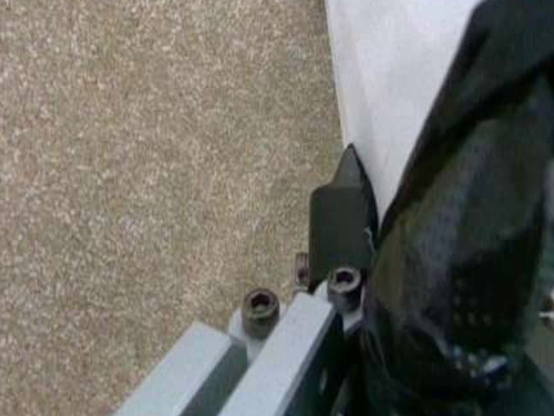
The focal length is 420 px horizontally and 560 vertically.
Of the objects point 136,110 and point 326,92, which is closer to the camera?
point 136,110

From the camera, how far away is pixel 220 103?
0.300m

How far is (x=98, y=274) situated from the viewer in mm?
293

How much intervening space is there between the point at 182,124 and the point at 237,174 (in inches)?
1.88

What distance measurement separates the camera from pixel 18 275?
276mm

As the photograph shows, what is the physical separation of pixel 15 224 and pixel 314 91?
0.208 metres

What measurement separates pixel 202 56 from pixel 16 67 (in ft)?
0.346

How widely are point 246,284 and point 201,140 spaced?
9.2cm

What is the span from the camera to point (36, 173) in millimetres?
269

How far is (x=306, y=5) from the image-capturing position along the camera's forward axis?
0.308 meters

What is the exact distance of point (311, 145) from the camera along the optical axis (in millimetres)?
331

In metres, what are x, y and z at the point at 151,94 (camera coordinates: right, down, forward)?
(-0.082, -0.056, 0.283)

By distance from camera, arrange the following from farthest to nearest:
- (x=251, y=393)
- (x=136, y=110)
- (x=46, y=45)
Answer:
(x=136, y=110) > (x=46, y=45) > (x=251, y=393)

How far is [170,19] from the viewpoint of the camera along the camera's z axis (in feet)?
0.912

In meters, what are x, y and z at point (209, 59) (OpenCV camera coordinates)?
(-0.046, -0.077, 0.291)

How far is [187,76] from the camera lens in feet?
0.947

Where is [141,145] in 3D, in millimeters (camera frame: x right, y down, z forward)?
(-89, -31, 287)

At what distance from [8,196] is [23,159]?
0.019 metres

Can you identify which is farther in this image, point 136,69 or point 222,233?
point 222,233

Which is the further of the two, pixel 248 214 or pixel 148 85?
pixel 248 214

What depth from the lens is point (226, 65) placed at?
11.66 inches

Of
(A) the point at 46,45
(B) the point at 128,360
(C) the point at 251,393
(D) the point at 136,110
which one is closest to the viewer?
(C) the point at 251,393
